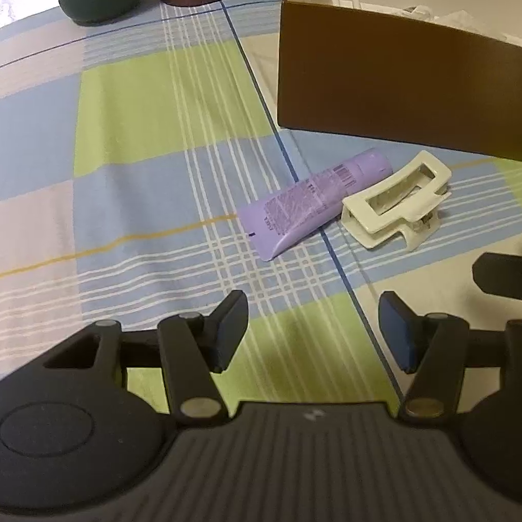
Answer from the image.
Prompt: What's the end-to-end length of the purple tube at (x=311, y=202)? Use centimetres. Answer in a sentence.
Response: Tip to tip, the purple tube at (x=311, y=202) measures about 11.0 centimetres.

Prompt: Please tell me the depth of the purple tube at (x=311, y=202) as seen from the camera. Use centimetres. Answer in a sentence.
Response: The range from the camera to the purple tube at (x=311, y=202) is 25.9 centimetres.

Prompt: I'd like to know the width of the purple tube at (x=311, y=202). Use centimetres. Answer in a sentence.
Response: To grasp the purple tube at (x=311, y=202), the gripper must open about 3.5 centimetres.

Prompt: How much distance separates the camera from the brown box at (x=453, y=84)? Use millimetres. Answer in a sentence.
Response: In camera coordinates, the brown box at (x=453, y=84) has a depth of 257 millimetres.

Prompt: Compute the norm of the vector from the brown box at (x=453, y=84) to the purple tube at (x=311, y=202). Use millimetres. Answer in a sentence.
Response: The distance of the brown box at (x=453, y=84) from the purple tube at (x=311, y=202) is about 135 millimetres.

